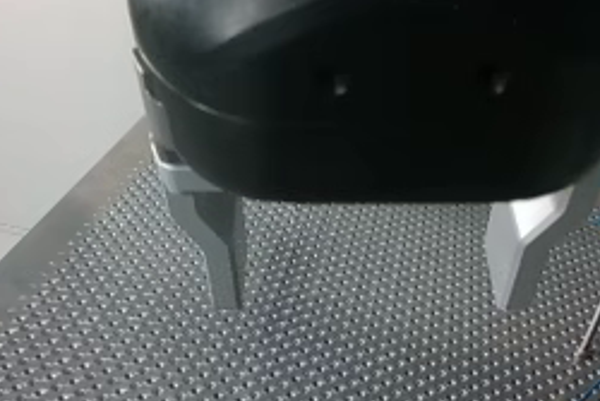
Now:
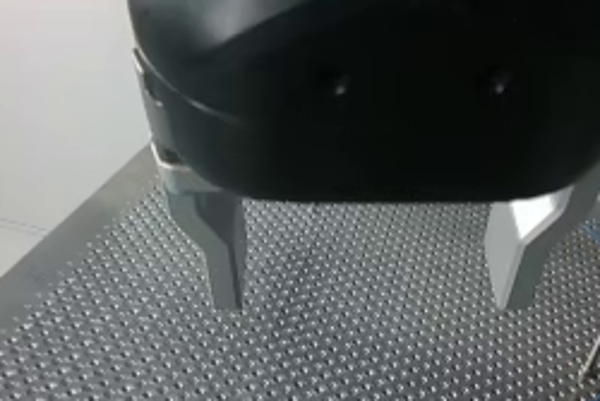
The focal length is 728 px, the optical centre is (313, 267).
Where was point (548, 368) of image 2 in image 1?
[544, 351]
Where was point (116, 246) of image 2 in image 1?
[98, 243]
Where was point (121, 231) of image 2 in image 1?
[102, 228]
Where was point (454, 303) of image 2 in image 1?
[447, 289]
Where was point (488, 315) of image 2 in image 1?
[481, 300]
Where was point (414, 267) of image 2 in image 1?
[404, 255]
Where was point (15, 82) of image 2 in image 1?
out of view
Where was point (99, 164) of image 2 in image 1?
[70, 158]
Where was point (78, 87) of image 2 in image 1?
[45, 79]
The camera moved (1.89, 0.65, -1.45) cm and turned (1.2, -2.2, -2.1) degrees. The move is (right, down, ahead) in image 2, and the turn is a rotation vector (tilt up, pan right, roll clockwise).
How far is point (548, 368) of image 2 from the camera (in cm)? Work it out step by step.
Match in image 1: (544, 351)
Lens distortion: small
Corrected for the turn = (544, 351) rotated by (-1.2, 2.2, 2.1) degrees = (572, 377)
Shift in x = 572 - 548 = 24 px
Pixels from centre = 572 - 313 = 259 px
Depth = (focal length * move right - pixels from centre * move ahead) / shift = (728 * 1.89 - 259 * (-1.45)) / 24 = (1375.92 - (-375.55)) / 24 = 1751.47 / 24 = 73.0 cm
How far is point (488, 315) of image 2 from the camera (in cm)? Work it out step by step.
Match in image 1: (481, 300)
Lens distortion: small
Corrected for the turn = (481, 300) rotated by (-1.2, 2.2, 2.1) degrees = (509, 322)
Shift in x = 509 - 488 = 21 px
Pixels from centre = 509 - 313 = 196 px
Depth = (focal length * move right - pixels from centre * move ahead) / shift = (728 * 1.89 - 196 * (-1.45)) / 21 = (1375.92 - (-284.2)) / 21 = 1660.12 / 21 = 79.1 cm
